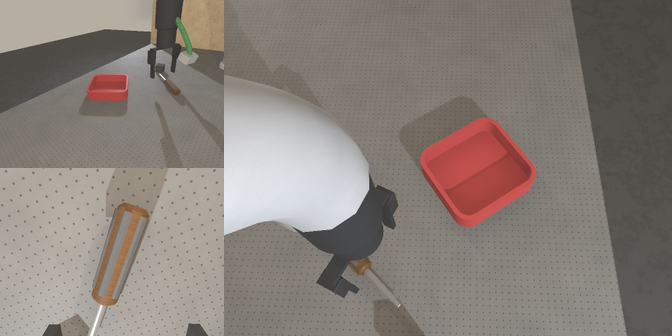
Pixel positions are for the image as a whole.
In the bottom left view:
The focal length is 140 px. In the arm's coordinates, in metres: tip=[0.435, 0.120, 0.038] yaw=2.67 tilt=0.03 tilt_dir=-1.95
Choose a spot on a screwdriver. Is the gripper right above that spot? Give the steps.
Screwdriver: pixel (117, 260)
Where the gripper would land: (122, 296)
Error right in the picture ~ -0.005 m
Error up in the picture ~ 0.046 m
Picture right, in the arm's axes = (cos(yaw), sin(yaw)) = (cos(2.67), sin(2.67)) = (-0.891, 0.454)
Picture up, in the arm's axes = (-sin(yaw), cos(yaw)) = (-0.454, -0.891)
Move = error right * picture right + error up * picture up = -0.005 * (-0.891, 0.454) + 0.046 * (-0.454, -0.891) = (-0.016, -0.043) m
New position = tip + move = (0.435, 0.120) + (-0.016, -0.043) = (0.419, 0.077) m
Distance to move = sqrt((-0.016)**2 + (-0.043)**2) = 0.046 m
Lined up (within 0.02 m)? 0.046 >= 0.02, so no
